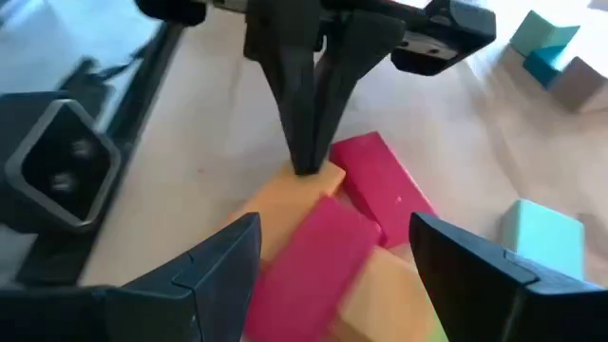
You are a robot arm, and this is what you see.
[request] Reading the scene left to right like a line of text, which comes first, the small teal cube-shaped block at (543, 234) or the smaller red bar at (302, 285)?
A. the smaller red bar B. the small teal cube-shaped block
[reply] A. the smaller red bar
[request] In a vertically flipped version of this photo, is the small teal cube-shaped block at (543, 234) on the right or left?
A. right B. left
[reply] A. right
